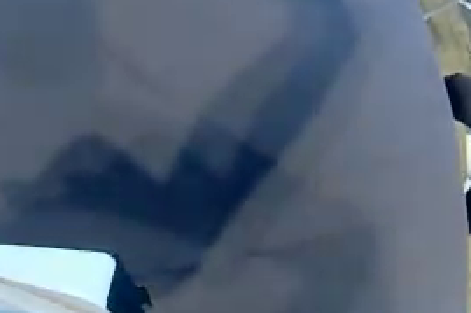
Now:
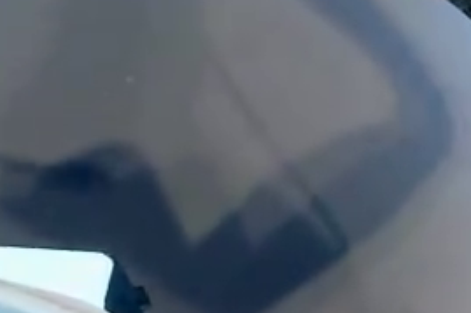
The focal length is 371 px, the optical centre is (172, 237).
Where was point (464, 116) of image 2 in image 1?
[368, 32]
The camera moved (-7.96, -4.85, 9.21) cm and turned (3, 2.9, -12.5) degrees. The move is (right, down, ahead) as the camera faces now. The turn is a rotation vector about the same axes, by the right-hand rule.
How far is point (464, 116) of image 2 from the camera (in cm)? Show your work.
In image 1: (368, 32)
Lens distortion: too large to triangulate
Depth ≈ 38.4 cm
